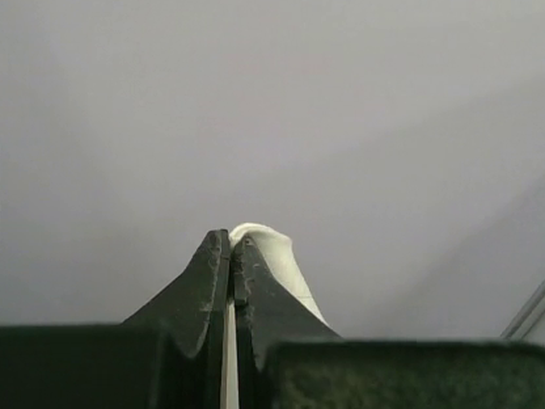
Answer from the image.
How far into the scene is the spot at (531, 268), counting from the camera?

99.0 centimetres

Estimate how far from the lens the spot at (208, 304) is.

9.2 centimetres

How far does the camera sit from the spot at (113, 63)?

59.3 centimetres

